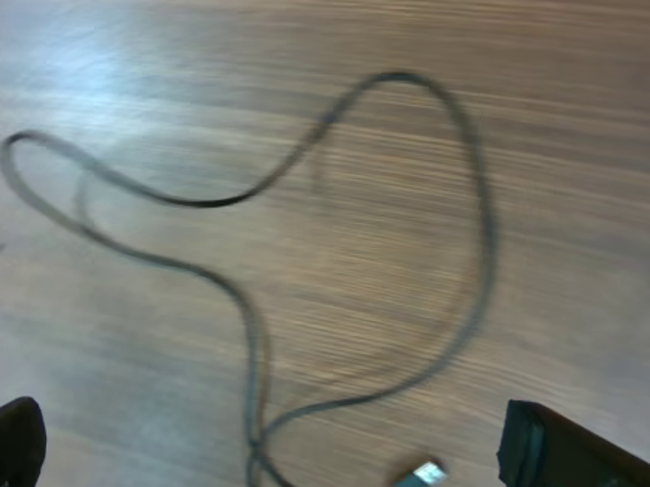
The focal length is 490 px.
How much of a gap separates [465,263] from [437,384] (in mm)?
70

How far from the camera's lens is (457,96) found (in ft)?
0.82

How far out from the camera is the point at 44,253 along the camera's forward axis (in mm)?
304

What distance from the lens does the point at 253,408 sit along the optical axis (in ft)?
0.98

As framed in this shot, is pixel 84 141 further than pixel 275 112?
Yes

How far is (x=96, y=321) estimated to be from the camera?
306 mm

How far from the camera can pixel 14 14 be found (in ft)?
0.92

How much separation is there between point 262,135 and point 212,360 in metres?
0.14

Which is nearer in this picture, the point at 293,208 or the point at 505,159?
the point at 505,159

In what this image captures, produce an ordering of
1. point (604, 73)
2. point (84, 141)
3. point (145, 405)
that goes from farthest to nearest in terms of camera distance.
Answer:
1. point (145, 405)
2. point (84, 141)
3. point (604, 73)

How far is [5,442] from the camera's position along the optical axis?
76 mm

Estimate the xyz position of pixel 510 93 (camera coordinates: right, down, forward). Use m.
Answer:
(0.090, -0.073, 0.246)

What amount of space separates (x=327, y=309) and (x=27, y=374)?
22.3 centimetres

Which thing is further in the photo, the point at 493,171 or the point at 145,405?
the point at 145,405

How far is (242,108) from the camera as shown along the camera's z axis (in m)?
0.27

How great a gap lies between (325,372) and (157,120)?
0.18 meters

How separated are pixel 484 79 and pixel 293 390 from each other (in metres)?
0.20

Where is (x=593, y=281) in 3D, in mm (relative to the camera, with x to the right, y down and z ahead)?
(134, 19, 255)

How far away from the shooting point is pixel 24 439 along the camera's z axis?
0.271 feet

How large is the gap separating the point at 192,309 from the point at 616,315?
0.759 feet

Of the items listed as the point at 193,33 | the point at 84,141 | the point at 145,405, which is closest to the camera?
the point at 193,33

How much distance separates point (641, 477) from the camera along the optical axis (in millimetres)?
68

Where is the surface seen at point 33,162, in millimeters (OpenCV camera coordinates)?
(-187, -52, 294)
